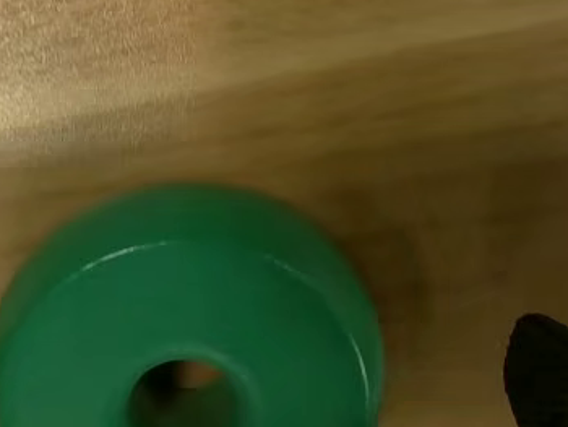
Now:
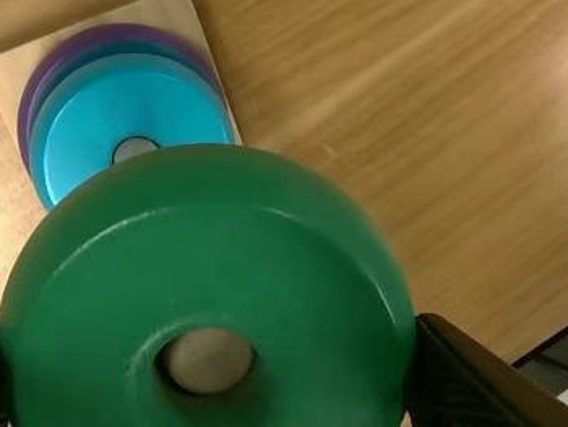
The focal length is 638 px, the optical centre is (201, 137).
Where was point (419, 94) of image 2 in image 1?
out of view
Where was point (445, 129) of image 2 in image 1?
out of view
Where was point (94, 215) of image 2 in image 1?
on the gripper
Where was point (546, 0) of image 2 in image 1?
out of view
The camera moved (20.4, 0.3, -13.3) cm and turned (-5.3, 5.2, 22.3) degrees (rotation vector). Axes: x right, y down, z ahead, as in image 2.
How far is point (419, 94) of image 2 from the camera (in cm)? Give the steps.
Match in image 1: out of view, so can't triangulate
Depth by eye ≈ 29.4 cm
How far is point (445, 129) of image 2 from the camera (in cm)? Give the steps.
Match in image 1: out of view, so can't triangulate
Depth by eye ≈ 30.0 cm
